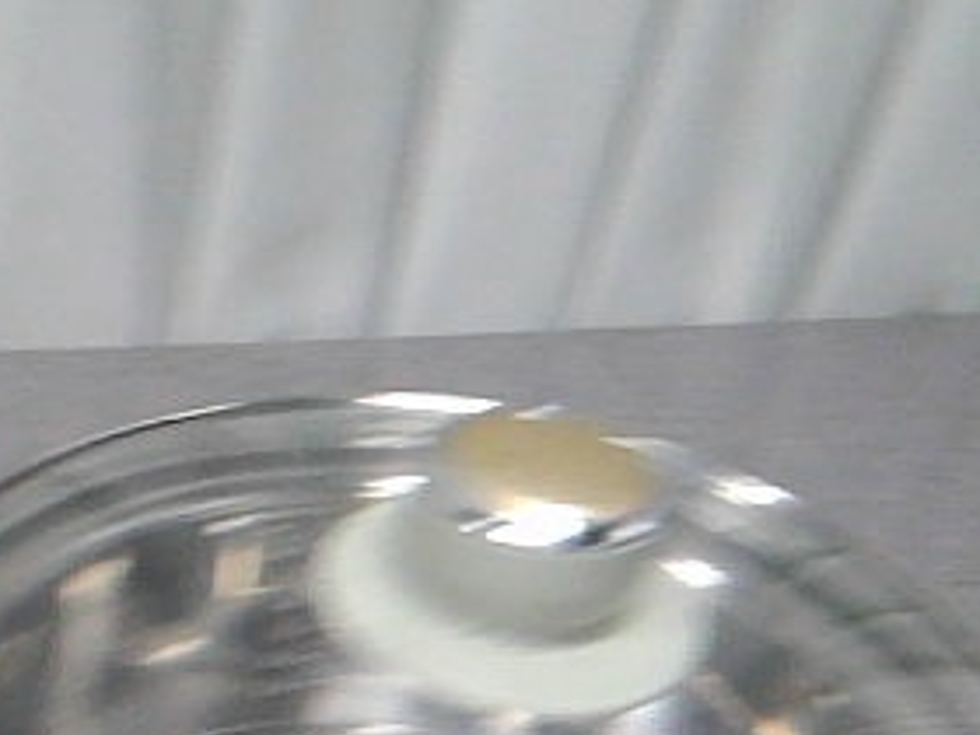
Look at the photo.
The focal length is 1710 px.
the round metallic knob at (537, 523) width, estimated: 39 millimeters
camera depth of the round metallic knob at (537, 523): 284 millimeters
